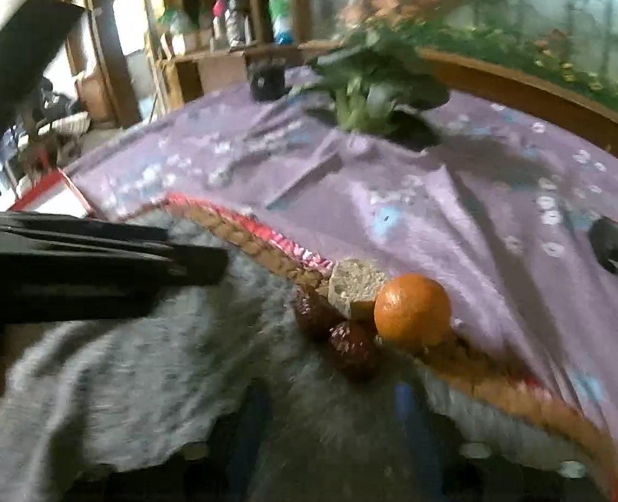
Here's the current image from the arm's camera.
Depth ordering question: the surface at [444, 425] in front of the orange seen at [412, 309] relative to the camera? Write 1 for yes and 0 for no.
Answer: 1
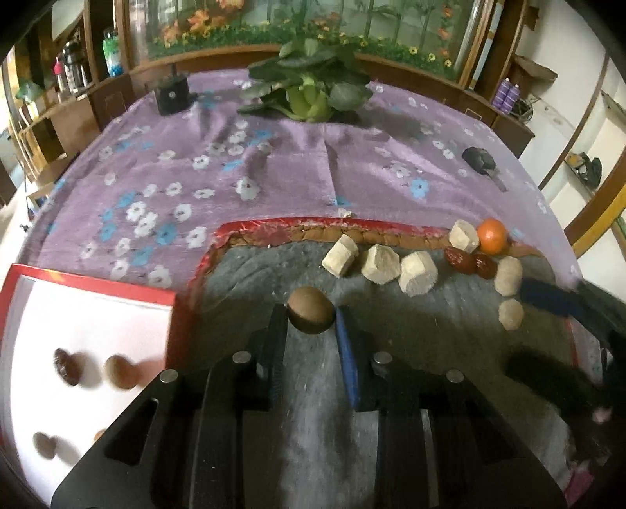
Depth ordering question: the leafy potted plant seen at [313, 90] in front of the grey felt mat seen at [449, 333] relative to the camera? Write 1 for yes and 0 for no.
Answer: 0
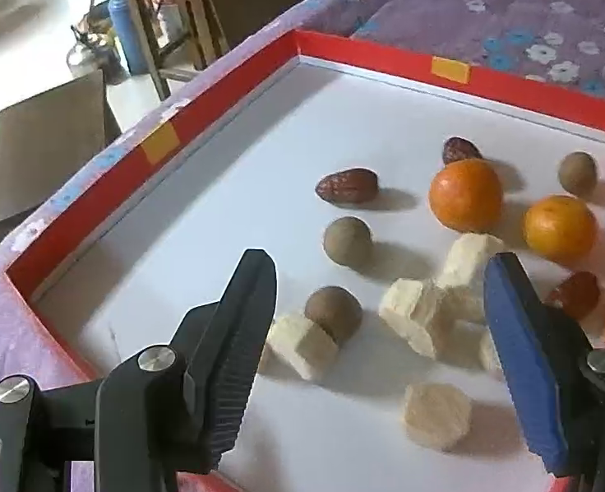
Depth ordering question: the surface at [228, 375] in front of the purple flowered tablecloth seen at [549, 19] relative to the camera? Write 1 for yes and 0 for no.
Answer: 1
